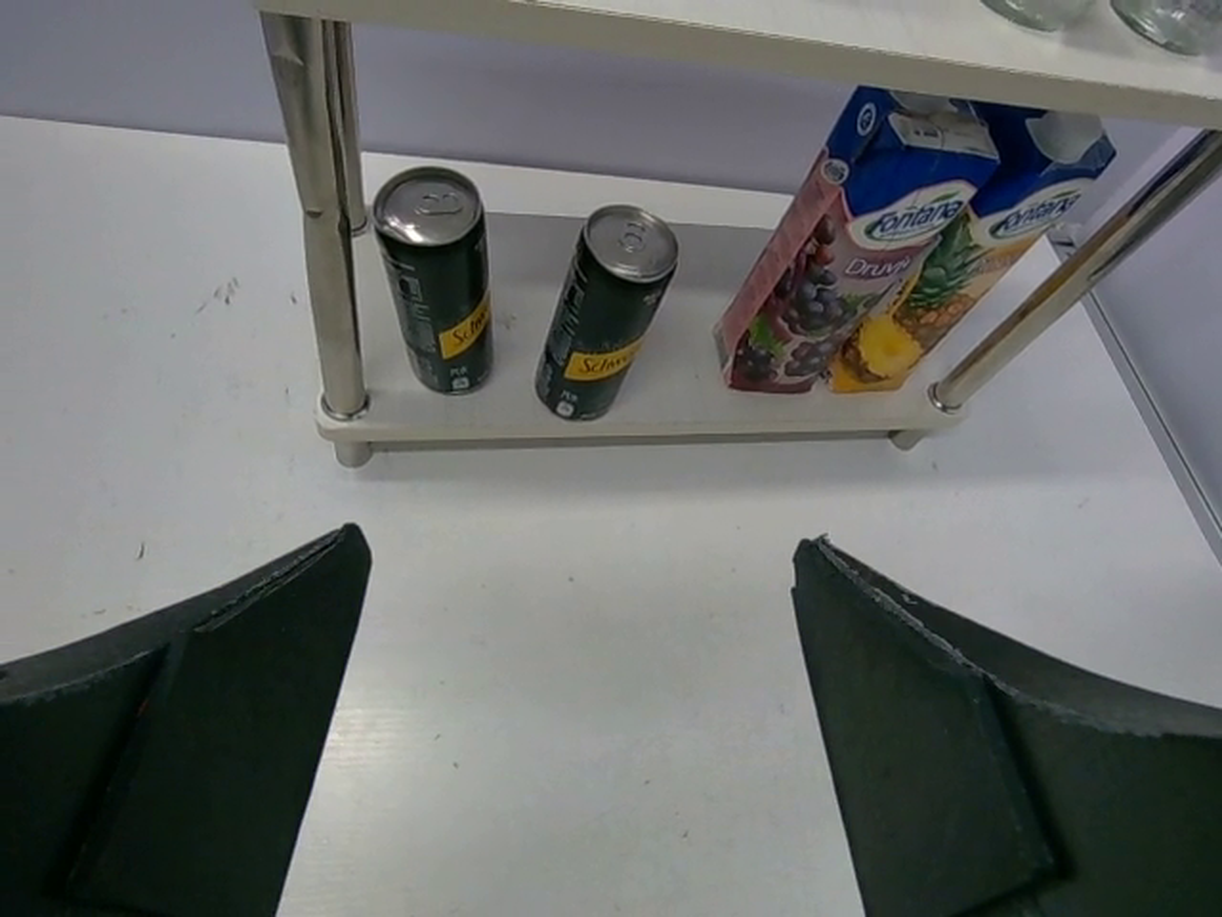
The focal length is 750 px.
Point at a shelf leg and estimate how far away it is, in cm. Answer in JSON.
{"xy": [1186, 176], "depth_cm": 40.4}
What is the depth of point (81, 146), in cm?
61.2
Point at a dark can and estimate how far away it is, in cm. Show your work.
Location: (430, 228)
Endpoints: (393, 292), (488, 268)
Size in pixels = √((488 - 393)² + (292 - 268)²) = 98 px
True size ≈ 5.3 cm
Depth = focal length × true size / size in pixels = 750 × 5.3 / 98 = 40.6 cm
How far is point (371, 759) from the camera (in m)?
0.447
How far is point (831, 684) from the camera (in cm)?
12.5
